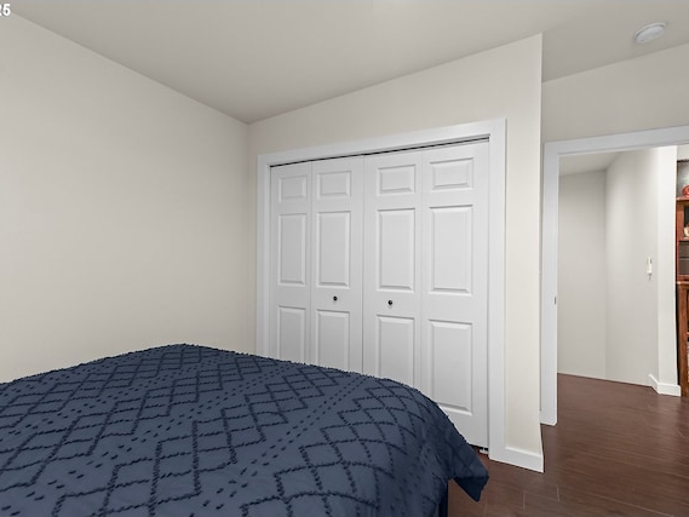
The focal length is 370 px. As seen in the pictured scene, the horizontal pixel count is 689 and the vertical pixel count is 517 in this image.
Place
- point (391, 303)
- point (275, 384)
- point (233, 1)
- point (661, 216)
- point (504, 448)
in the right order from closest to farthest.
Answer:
point (275, 384), point (233, 1), point (504, 448), point (391, 303), point (661, 216)

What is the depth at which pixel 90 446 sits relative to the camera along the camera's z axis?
3.45 ft

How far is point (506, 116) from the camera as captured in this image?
7.64ft

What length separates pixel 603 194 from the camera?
5.09 metres

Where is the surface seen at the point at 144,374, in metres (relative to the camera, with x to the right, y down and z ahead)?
(-0.92, 0.53, 1.70)

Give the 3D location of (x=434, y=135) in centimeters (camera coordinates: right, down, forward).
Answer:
(62, -85, 256)

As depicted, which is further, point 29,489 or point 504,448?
point 504,448

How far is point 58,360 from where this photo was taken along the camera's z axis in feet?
7.04

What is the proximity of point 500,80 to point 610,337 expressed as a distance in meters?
4.06

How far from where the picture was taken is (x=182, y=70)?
8.49 feet

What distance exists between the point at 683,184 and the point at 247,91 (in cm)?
424

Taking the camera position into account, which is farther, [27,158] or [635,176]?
[635,176]

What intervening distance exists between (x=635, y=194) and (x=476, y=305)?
10.6 feet

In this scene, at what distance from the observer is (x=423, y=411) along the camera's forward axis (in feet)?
4.77

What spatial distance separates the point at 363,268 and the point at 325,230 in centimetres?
48

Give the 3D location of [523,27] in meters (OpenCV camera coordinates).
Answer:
(1.03, -1.33, 2.13)

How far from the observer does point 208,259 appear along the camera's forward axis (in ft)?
10.4

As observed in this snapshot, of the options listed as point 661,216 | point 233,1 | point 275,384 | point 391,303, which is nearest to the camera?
point 275,384

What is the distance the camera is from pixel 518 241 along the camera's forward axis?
2.30m

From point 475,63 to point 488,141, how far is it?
513 millimetres

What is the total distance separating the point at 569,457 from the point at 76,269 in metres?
3.30

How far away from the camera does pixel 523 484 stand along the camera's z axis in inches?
81.7

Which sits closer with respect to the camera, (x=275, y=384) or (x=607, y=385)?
(x=275, y=384)
